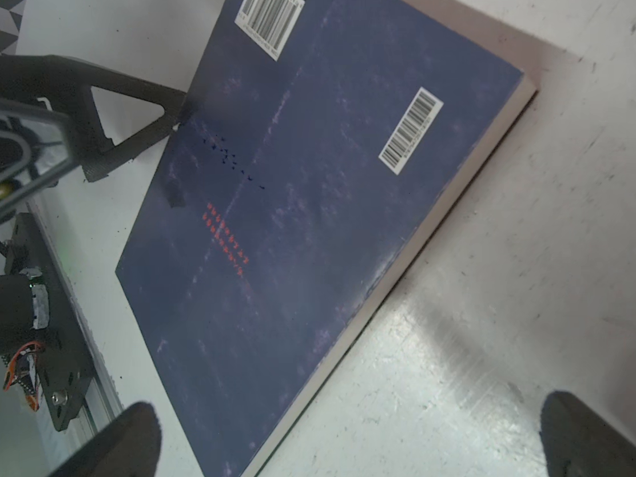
### Homework: given the wrist camera view, must the robot's hand move up or down to point directly at the barcode label @ (424, 106)?
Nudge it up.

### Homework: given the wrist camera view, must the robot's hand move up or down to point directly at the navy book @ (348, 112)?
Nudge it up.

### Camera view: the navy book @ (348, 112) left or right of the gripper?
Right, that's it.

